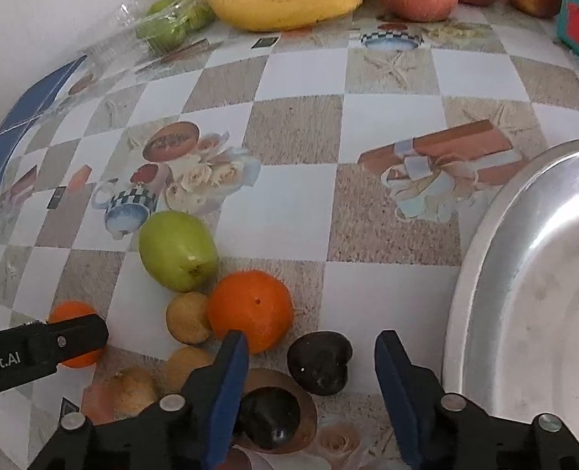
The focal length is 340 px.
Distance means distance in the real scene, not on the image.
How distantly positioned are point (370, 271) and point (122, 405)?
0.453ft

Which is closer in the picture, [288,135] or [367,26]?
[288,135]

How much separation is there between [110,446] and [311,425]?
9.3 cm

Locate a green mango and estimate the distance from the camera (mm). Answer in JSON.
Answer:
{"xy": [177, 249], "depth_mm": 153}

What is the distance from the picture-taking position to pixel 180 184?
0.218 m

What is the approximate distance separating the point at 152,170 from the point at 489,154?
8.90 inches

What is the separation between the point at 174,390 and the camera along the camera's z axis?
13.6 cm

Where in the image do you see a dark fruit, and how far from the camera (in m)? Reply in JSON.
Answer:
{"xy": [319, 363], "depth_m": 0.125}

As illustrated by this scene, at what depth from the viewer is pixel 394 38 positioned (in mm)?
237

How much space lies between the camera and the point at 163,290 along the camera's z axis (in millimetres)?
183

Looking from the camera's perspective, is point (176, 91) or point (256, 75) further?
point (176, 91)

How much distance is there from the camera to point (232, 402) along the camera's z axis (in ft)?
0.286

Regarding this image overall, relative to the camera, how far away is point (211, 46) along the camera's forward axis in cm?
30.6

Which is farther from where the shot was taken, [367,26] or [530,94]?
[367,26]

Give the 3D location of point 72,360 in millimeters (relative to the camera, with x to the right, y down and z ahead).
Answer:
(-123, 68, 153)

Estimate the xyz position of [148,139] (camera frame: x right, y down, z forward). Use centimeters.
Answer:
(-11.6, -7.9, 25.5)

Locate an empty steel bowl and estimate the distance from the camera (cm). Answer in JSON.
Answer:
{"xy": [503, 259], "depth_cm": 12.3}

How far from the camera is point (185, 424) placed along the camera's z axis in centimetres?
7.0

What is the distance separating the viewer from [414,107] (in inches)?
7.75

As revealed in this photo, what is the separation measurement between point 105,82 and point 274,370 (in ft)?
1.300
